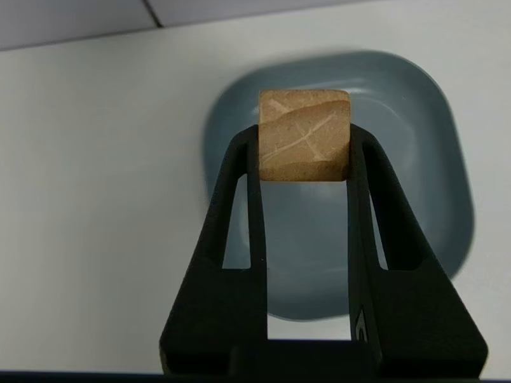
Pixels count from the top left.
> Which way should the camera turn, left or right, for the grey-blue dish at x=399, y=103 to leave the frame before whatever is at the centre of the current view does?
left
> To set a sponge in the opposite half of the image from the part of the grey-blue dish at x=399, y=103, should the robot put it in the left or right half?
left
